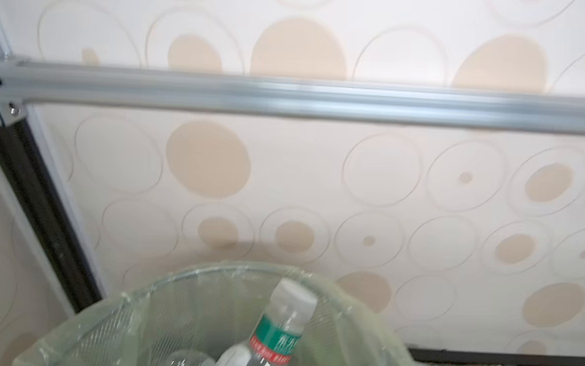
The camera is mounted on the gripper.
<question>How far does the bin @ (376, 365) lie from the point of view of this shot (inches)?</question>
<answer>~9.5 inches</answer>
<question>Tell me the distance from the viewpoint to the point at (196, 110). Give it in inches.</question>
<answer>~16.2 inches</answer>
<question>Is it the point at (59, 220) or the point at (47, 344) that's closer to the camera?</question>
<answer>The point at (47, 344)</answer>
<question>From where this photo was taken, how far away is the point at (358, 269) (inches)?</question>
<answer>~20.4 inches</answer>
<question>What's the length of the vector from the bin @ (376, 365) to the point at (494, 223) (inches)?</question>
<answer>~12.5 inches</answer>
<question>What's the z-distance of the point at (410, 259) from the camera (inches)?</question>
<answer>~19.7 inches</answer>
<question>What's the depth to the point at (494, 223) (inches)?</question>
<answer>~17.8 inches</answer>
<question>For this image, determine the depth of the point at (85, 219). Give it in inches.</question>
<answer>~19.9 inches</answer>
